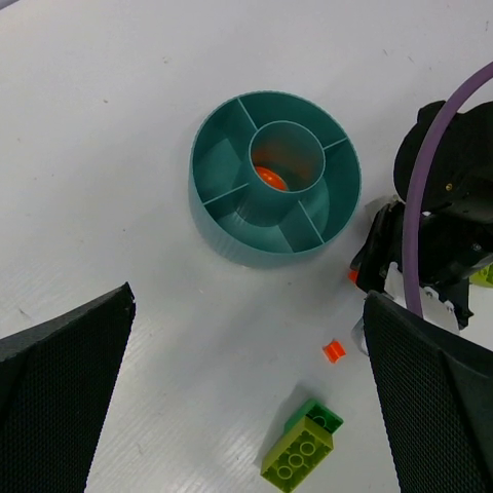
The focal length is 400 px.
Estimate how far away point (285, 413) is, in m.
0.39
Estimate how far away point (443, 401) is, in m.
0.08
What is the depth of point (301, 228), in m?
0.35
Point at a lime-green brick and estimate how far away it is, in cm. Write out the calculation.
Location: (296, 452)
Endpoints: (279, 439), (312, 469)
Apparent size = √((312 - 279)² + (469 - 439)²) = 45 px
True size ≈ 3.7 cm
Distance = focal length × true size / apparent size = 400 × 3.7 / 45 = 32.9 cm
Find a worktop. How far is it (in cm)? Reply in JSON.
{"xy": [58, 123], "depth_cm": 40.2}
